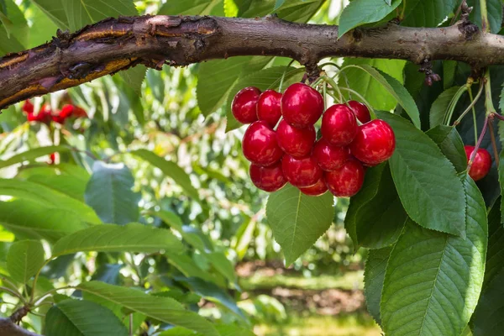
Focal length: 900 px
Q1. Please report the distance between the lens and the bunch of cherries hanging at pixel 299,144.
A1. 54.4 cm

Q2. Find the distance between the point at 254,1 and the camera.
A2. 66.7 cm

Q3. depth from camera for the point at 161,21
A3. 51.0 cm

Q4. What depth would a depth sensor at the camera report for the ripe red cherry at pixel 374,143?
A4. 52.6 cm

